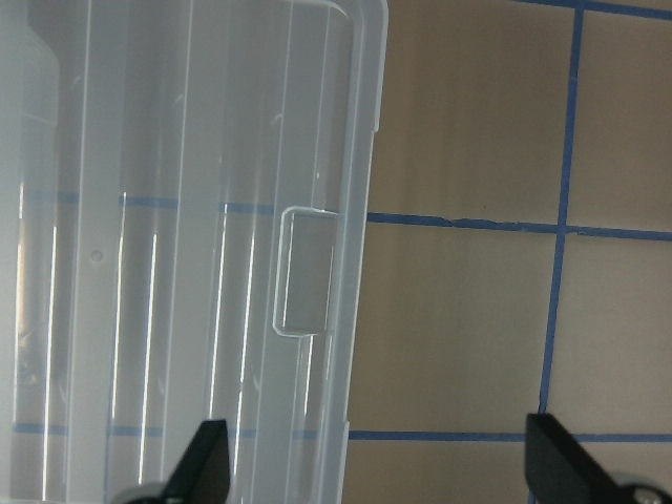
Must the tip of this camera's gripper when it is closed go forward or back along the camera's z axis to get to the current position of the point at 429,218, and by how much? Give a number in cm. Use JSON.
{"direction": "forward", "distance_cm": 35.7}

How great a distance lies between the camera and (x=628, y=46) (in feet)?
1.699

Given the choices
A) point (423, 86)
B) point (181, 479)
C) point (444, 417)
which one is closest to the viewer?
point (181, 479)

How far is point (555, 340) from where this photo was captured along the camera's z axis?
544 mm

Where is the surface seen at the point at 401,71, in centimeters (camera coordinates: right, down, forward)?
(6.5, -18.4, 49.9)

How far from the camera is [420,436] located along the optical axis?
1.772 feet

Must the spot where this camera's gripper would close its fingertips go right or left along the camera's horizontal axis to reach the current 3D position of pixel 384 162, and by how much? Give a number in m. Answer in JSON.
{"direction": "right", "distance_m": 0.037}

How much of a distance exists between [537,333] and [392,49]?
13.45 inches

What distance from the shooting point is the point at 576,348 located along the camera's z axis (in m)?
0.547

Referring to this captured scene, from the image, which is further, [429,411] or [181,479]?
[429,411]

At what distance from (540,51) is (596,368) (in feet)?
1.158

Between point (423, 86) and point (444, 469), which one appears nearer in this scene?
point (423, 86)

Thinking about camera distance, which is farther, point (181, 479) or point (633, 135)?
point (633, 135)

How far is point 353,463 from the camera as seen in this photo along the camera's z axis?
537 mm

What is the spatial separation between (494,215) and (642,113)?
0.197m

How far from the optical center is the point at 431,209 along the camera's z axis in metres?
0.516

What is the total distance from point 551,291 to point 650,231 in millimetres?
131

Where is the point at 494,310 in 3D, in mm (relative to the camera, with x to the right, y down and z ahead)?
(170, 64, 533)

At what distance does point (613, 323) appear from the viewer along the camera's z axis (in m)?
0.549

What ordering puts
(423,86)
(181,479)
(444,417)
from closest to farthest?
1. (181,479)
2. (423,86)
3. (444,417)

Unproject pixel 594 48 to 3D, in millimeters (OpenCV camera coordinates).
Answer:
(272, -215, 515)

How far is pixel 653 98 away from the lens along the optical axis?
52.7cm

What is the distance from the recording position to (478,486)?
0.553 metres

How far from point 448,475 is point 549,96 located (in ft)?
1.406

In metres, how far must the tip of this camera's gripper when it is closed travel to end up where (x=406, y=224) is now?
0.371

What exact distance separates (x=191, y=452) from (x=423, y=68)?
463 millimetres

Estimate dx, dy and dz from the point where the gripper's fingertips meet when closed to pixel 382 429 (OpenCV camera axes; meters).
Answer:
(0.037, 0.138, 0.375)
